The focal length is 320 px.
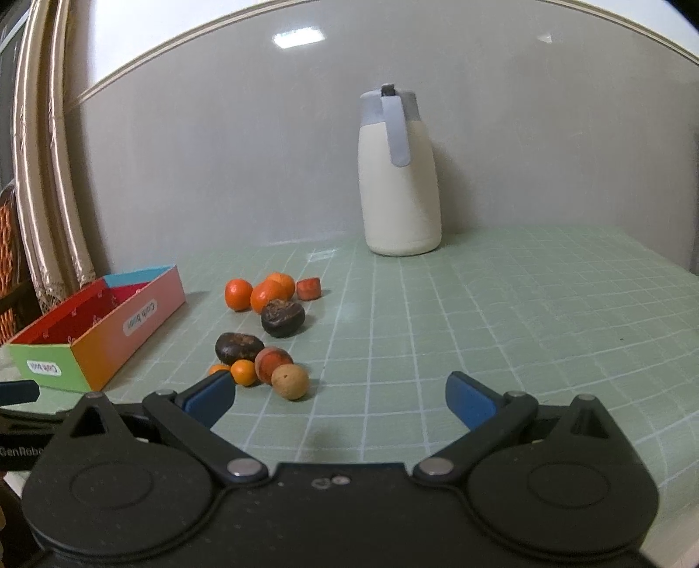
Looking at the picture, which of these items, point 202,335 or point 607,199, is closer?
point 202,335

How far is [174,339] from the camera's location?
1.121 ft

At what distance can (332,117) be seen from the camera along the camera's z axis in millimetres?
549

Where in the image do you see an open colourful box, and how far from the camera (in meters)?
(144, 315), 0.345 meters

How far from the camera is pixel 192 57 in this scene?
1.702 ft

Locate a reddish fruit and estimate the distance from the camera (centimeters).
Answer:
(272, 363), 23.4 centimeters

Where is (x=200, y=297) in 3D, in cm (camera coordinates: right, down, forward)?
(-21.1, 0.2, 45.5)

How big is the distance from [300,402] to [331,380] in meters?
0.031

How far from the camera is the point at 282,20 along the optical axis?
474 mm

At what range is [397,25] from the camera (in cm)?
45.5

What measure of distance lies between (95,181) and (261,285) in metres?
0.720

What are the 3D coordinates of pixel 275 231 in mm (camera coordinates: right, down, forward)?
(-137, -133, 653)

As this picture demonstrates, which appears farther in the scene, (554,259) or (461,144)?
(461,144)

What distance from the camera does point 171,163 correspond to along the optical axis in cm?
62.2

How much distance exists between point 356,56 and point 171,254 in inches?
23.73

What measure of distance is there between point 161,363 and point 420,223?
0.397 meters

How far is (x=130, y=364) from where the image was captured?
0.970 feet

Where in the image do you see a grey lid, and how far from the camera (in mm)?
(372,110), 430 mm

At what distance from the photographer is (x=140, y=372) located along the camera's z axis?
280 millimetres

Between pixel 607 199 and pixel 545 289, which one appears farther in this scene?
pixel 607 199
